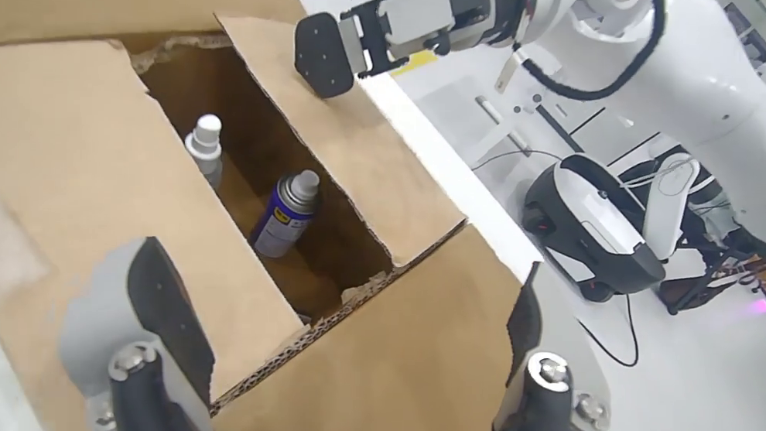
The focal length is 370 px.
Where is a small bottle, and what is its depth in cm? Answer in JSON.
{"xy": [293, 201], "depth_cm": 31.2}
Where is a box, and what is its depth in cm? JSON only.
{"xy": [56, 39], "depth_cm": 20.8}
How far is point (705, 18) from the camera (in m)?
0.26
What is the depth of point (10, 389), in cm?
25.0
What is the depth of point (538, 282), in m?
0.11
